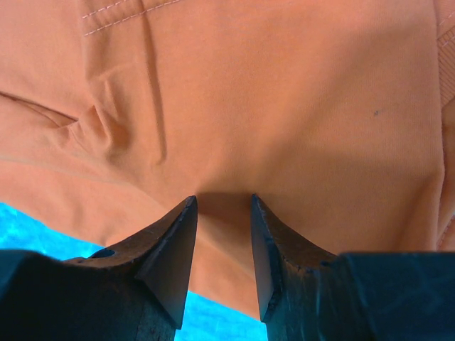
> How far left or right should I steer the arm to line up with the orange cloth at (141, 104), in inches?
That's 1.7in left.
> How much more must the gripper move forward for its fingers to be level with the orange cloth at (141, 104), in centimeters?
3.7cm along the approach axis.
